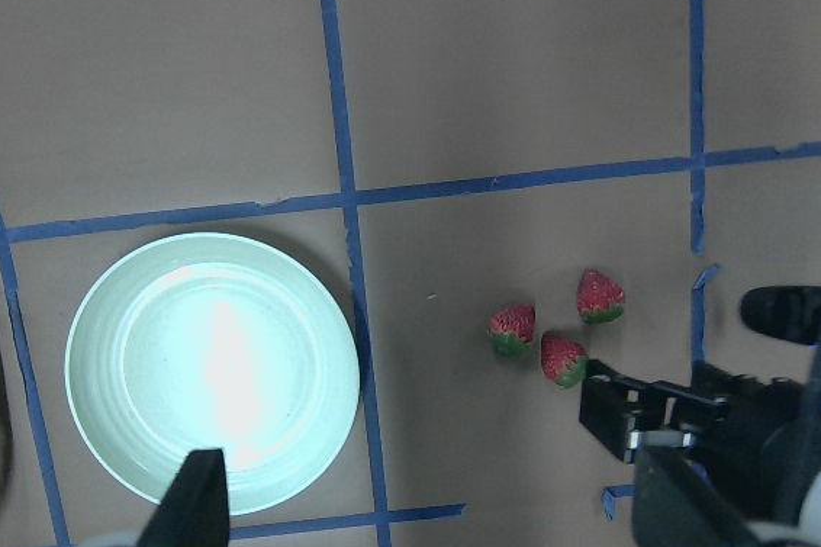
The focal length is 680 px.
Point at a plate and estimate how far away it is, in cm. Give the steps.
Pixel: (209, 343)
Edges: (67, 349), (357, 393)
Size in pixels = √((357 - 67)² + (393 - 349)²) = 293 px
Physical size ≈ 19.7 cm
Distance = focal length · physical size / size in pixels = 680 · 19.7 / 293 = 45.7 cm
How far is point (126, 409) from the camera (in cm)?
47.4
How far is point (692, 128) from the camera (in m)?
0.46
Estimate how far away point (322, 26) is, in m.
0.44
